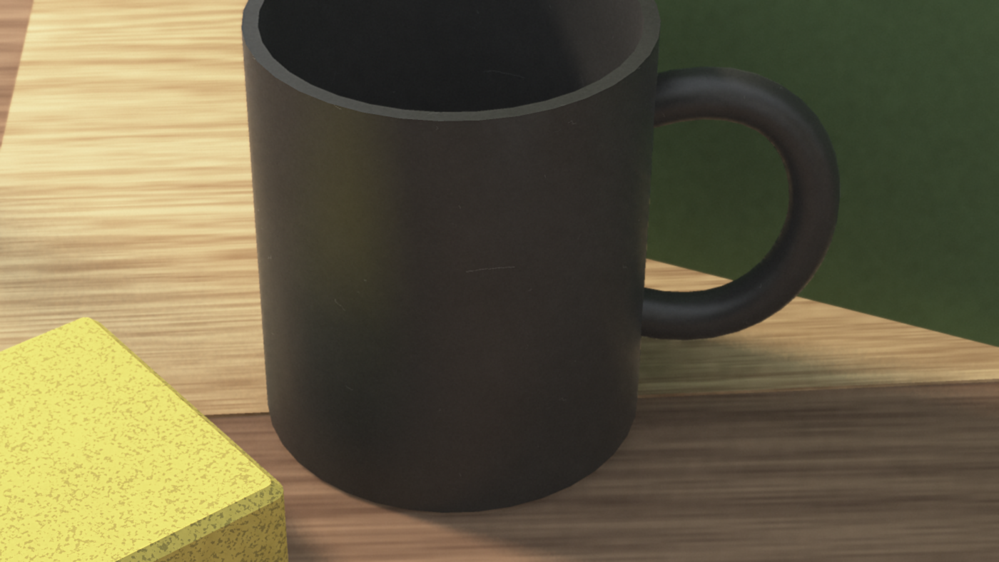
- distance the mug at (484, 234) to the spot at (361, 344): 35 mm
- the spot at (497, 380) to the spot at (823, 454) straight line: 75 mm
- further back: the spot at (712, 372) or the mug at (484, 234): the spot at (712, 372)
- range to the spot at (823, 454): 407 mm
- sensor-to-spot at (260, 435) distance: 411 mm
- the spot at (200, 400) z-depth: 419 mm
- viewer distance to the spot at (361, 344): 372 mm
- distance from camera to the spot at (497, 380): 374 mm
